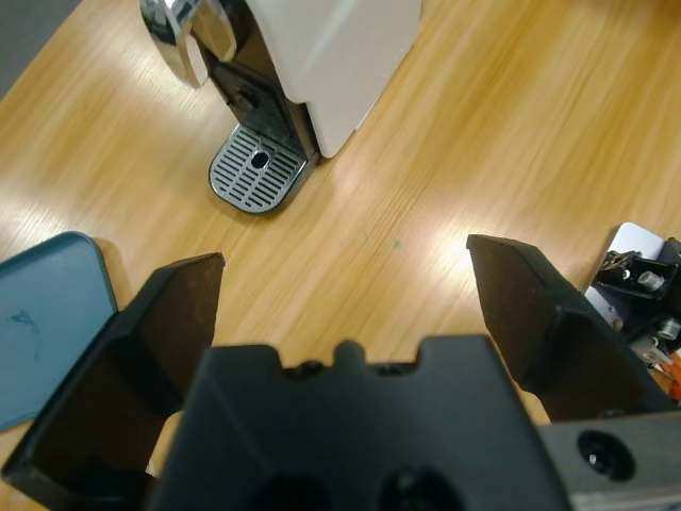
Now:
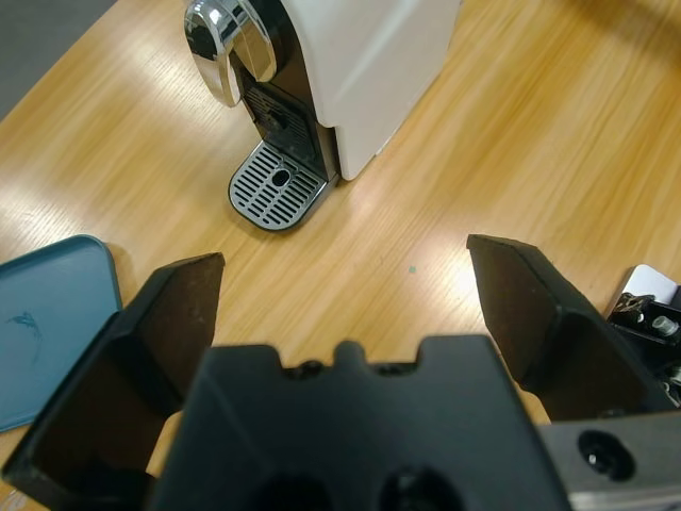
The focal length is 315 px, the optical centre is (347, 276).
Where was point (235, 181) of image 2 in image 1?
[215, 166]
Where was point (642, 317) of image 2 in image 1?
[627, 274]
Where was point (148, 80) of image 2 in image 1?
[123, 72]
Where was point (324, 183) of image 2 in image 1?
[303, 162]
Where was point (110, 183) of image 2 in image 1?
[92, 178]
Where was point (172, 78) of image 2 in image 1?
[146, 67]
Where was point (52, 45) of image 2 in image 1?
[31, 47]
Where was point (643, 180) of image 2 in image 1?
[626, 137]
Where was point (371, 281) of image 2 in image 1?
[358, 257]
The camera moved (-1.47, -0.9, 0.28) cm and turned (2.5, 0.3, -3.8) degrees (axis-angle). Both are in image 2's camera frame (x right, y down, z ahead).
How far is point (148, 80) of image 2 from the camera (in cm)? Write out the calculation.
Same point in image 1: (123, 72)
Lens distortion: small
Corrected for the turn = (123, 72) rotated by (-2.5, -0.3, 3.8) degrees = (140, 76)
Parallax in x = 140 - 148 = -8 px, too small to triangulate
Depth ≈ 37.6 cm
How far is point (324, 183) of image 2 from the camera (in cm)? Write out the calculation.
Same point in image 1: (303, 162)
Lens distortion: small
Corrected for the turn = (303, 162) rotated by (-2.5, -0.3, 3.8) degrees = (309, 175)
Parallax in x = 309 - 324 = -15 px
Pixels from centre = 309 - 347 = -38 px
Depth = (focal length × move right - pixels from centre × move ahead) / parallax = (315 × (-1.47) - (-38) × 0.28) / (-15) = (-463.05 - (-10.64)) / (-15) = -452.41 / (-15) = 30.2 cm
